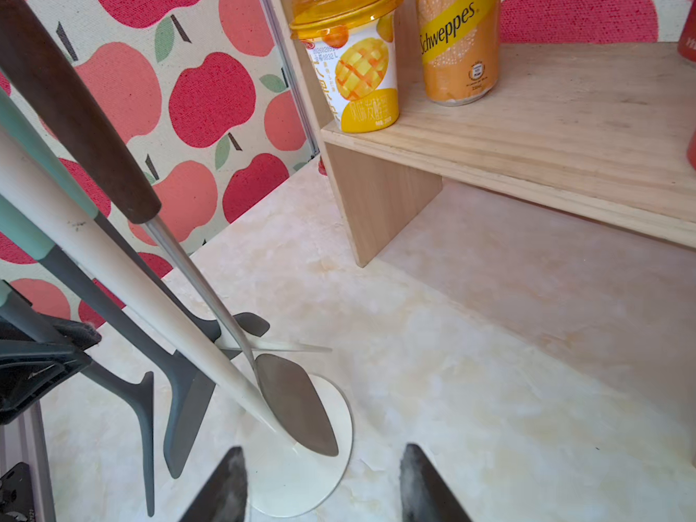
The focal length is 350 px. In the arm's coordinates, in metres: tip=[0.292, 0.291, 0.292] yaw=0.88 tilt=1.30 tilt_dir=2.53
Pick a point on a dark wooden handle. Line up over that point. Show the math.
Dark wooden handle: at (49, 89)
Going straight down, the gripper lands: below the picture
Offset right in the picture ≈ -0.084 m
Offset up in the picture ≈ 0.105 m
Picture right, in the arm's axes = (cos(yaw), sin(yaw)) = (cos(0.88), sin(0.88)) = (0.637, 0.771)
Picture up, in the arm's axes = (-sin(yaw), cos(yaw)) = (-0.771, 0.637)
Move = offset right * picture right + offset up * picture up = -0.084 * (0.637, 0.771) + 0.105 * (-0.771, 0.637) = (-0.134, 0.002) m
Goal = tip + move = (0.292, 0.291) + (-0.134, 0.002) = (0.158, 0.293) m
Distance to move = sqrt((-0.134)^2 + 0.002^2) = 0.134 m
Already lined up (within 0.02 m)? 0.134 >= 0.02, so no
